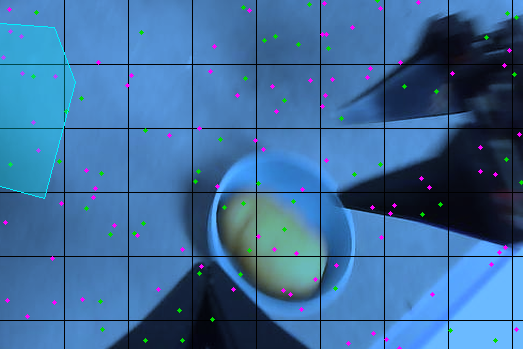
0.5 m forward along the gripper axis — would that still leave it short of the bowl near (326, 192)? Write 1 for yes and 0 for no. 0
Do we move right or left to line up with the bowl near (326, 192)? Right.
